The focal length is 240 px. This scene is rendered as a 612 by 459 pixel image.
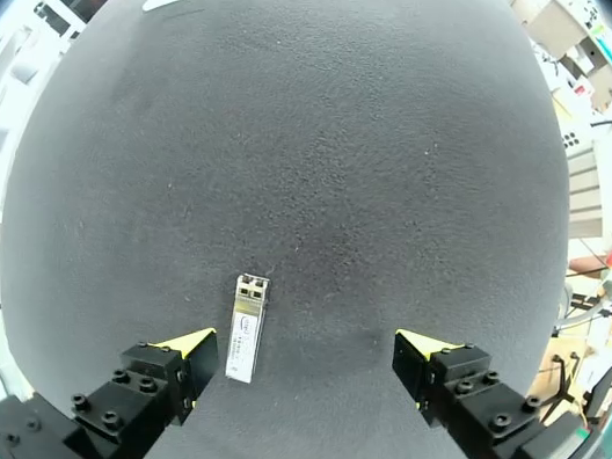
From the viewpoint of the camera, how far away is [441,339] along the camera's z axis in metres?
0.10

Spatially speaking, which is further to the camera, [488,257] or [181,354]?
[488,257]

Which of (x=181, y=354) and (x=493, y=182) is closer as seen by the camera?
(x=181, y=354)

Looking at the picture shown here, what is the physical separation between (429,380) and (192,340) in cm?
9.2

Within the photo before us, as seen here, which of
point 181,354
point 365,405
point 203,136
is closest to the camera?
point 181,354

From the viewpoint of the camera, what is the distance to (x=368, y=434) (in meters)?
0.10

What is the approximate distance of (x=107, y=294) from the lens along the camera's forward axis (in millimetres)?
115

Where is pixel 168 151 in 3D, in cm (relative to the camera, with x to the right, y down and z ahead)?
(-8.0, -4.7, 12.2)

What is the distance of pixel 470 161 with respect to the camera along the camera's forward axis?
11.5 centimetres

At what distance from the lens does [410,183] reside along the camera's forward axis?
0.12 meters

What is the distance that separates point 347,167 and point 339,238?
0.115 ft

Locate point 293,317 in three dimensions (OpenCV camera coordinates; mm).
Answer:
(-6, 41, 110)

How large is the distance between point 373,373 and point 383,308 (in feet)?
0.12

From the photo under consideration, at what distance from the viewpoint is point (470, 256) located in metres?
0.11

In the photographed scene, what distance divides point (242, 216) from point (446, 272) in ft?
0.35

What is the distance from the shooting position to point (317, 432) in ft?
0.33

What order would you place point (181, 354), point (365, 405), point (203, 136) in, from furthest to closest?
point (203, 136), point (365, 405), point (181, 354)

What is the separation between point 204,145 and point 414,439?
21.6 cm

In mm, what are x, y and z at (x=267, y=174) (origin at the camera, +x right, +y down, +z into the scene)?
(-19, -27, 118)

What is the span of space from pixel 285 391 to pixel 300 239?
79 millimetres

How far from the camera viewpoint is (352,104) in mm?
120

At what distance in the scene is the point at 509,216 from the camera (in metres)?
0.11

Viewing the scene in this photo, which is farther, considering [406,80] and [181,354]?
[406,80]
